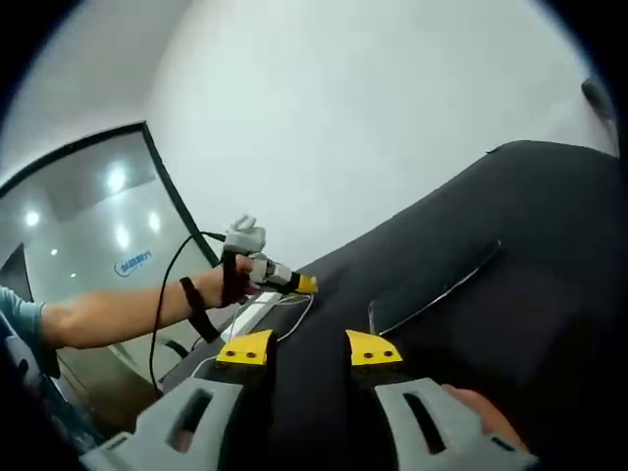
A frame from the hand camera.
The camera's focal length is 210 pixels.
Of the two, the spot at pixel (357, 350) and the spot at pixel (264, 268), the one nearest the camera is the spot at pixel (357, 350).
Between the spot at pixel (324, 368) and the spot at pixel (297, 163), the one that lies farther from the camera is the spot at pixel (297, 163).
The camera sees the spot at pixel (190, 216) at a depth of 110.1 centimeters.
